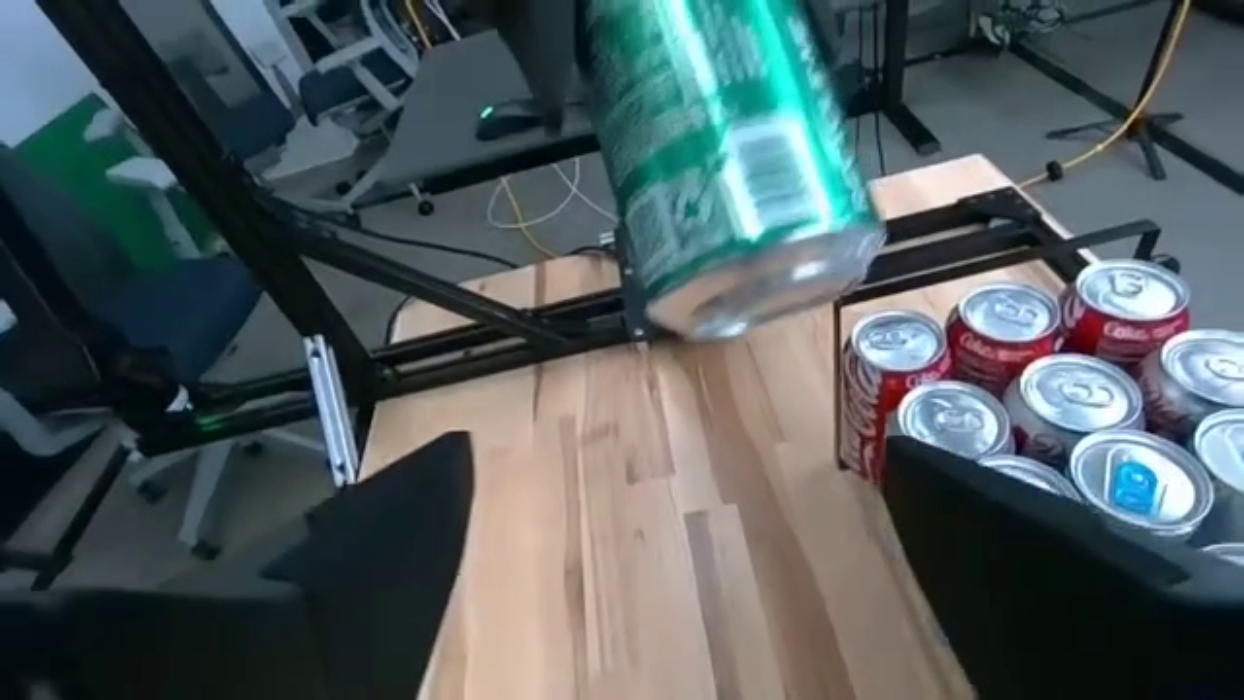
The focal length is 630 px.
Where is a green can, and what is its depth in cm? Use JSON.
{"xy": [745, 205], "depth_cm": 13.8}
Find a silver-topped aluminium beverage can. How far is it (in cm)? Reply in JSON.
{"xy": [1190, 376], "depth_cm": 32.3}
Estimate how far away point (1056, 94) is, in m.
2.336
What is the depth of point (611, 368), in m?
0.664
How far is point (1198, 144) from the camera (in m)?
1.945
